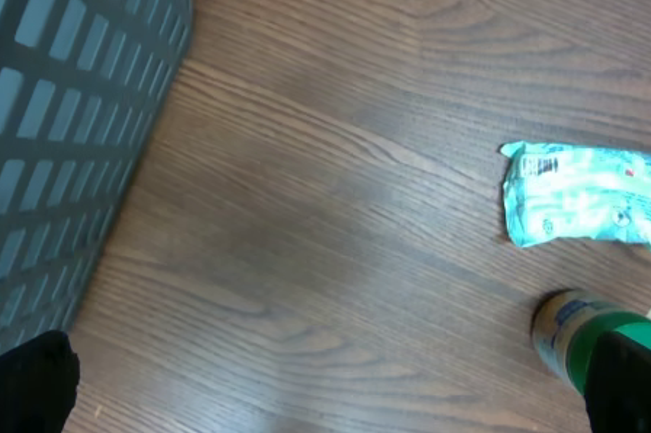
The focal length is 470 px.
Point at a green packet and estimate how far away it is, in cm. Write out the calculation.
Location: (583, 191)
Edge pixels: (590, 238), (595, 148)
Size in pixels = sqrt((595 - 590)^2 + (238 - 148)^2) = 90 px
Actual size ≈ 6.6 cm
Distance from the camera = focal length * actual size / size in pixels = 470 * 6.6 / 90 = 34.5 cm
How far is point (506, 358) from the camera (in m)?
0.38
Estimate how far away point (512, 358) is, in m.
0.37
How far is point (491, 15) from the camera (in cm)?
36.7
